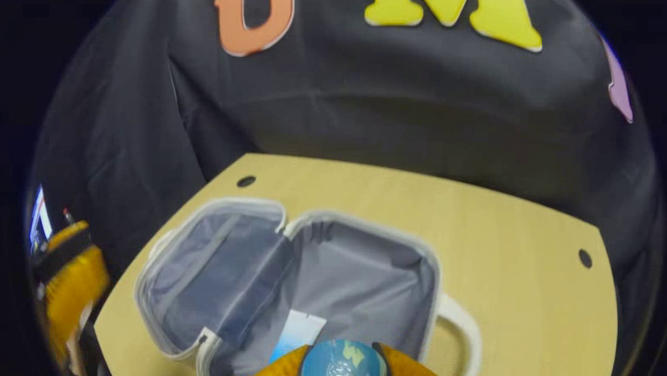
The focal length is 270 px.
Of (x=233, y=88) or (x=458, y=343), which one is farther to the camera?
(x=233, y=88)

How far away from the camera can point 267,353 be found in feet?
0.830

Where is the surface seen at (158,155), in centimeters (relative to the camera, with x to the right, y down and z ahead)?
(-50.8, -13.1, 62.9)

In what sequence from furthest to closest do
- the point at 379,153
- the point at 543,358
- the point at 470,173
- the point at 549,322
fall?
1. the point at 379,153
2. the point at 470,173
3. the point at 549,322
4. the point at 543,358

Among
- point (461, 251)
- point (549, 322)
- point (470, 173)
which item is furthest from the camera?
point (470, 173)

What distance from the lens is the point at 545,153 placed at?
389mm

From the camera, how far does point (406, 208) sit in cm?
46.0

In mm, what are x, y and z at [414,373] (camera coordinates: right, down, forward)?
(39, 99, 89)

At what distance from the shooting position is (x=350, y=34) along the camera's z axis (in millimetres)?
437

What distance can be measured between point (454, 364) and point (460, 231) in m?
0.252

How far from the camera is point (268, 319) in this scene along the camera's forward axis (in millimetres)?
294

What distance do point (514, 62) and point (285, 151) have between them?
62.0cm

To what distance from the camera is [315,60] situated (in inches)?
19.90

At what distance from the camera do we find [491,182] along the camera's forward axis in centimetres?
49.6

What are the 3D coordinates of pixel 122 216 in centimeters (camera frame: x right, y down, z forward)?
(-62.2, 5.9, 57.1)

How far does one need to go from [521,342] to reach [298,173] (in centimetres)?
57.4

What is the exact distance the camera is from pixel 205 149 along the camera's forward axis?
77.7 centimetres

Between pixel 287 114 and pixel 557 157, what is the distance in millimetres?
633

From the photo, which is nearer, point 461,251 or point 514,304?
point 514,304

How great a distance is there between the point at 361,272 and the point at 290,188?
278mm

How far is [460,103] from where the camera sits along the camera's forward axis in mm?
433

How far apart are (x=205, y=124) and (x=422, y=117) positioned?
2.116ft

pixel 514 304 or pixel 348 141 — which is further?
pixel 348 141
